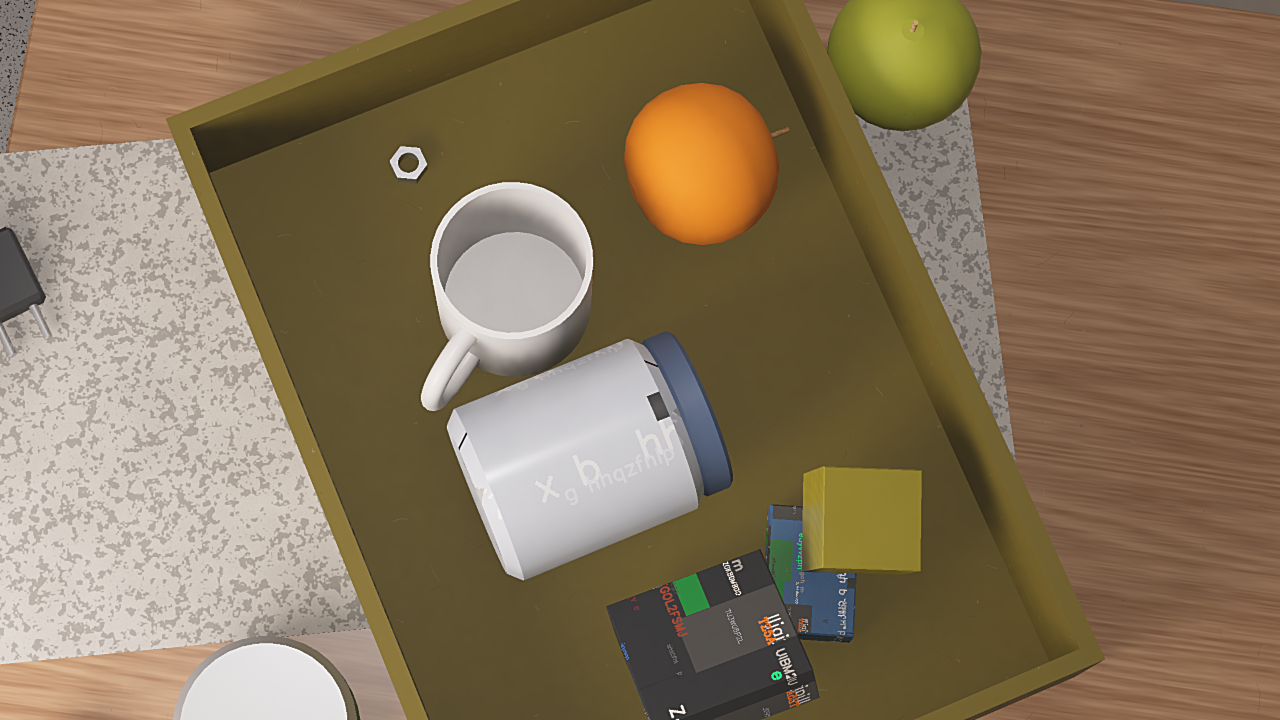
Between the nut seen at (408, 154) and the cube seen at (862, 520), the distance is 29 cm.
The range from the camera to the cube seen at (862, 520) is 123 cm.
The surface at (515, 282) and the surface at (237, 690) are 24 cm apart.
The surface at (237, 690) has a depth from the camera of 124 cm.
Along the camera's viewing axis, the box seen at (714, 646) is 122 cm out.
